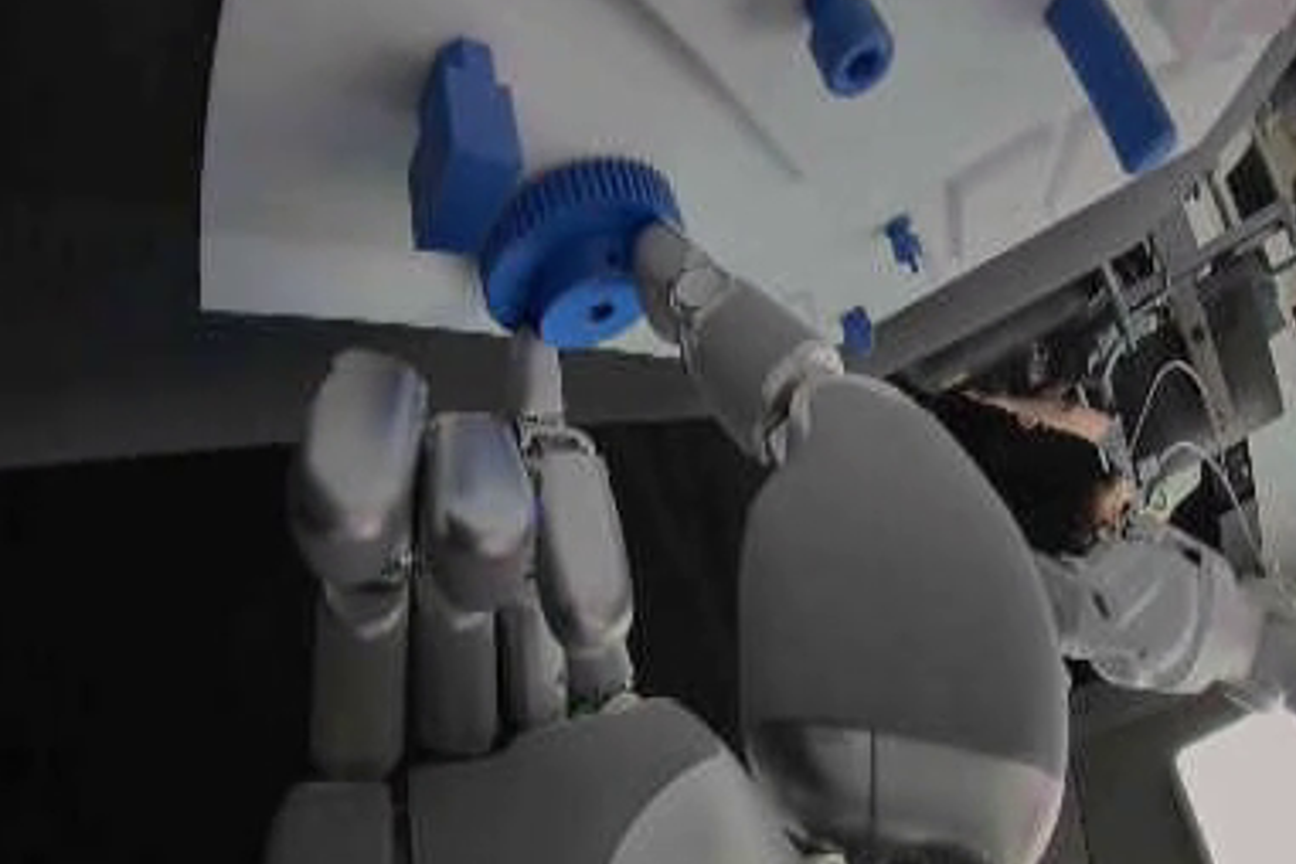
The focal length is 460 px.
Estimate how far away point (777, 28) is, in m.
0.07
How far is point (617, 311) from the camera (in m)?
0.13
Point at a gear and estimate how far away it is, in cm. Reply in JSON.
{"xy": [569, 253], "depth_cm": 11.5}
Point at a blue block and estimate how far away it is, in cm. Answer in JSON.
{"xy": [460, 137], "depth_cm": 5.9}
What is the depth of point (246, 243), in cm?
8.2
